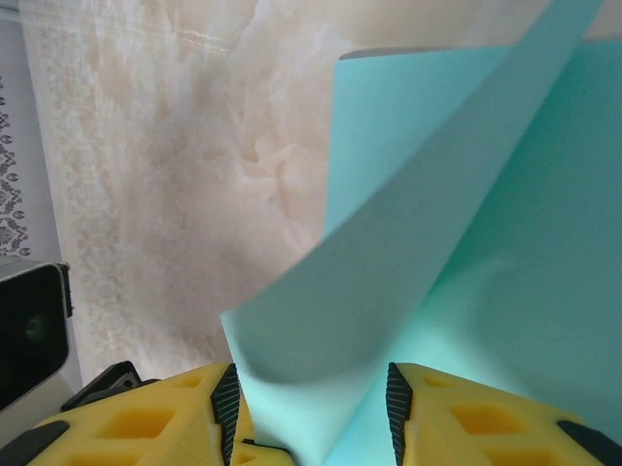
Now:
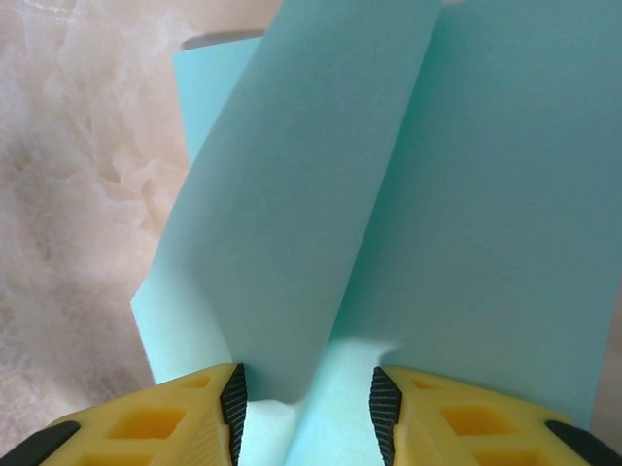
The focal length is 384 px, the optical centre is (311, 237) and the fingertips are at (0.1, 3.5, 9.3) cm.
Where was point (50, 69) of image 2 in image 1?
[218, 72]
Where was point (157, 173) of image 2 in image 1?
[292, 155]
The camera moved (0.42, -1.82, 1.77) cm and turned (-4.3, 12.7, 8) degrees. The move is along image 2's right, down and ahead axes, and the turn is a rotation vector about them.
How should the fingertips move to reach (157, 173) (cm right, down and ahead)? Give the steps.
In image 1: (292, 155)
Lens distortion: small
With the camera's turn undone = (292, 155) rotated by (4.3, -12.7, -8) degrees = (189, 130)
Parallax in y = 130 - 173 = -43 px
Pixels from centre = 130 - 237 = -107 px
Depth = (focal length × move down - pixels from centre × move ahead) / parallax = (384 × (-1.82) - (-107) × 1.77) / (-43) = (-698.88 - (-189.39)) / (-43) = -509.49 / (-43) = 11.8 cm
Right of the camera = (x - centre x) × depth / focal length = (157 - 311) × 11.8 / 384 = -4.7 cm
Down from the camera = (y - centre y) × depth / focal length = (173 - 237) × 11.8 / 384 = -2.0 cm
Offset = (right, down, depth) - fingertips = (-4.7, -2.0, 11.8) - (0.1, 3.5, 9.3) = (-4.8, -5.5, 2.5) cm
Is that point where the fingertips would close? no
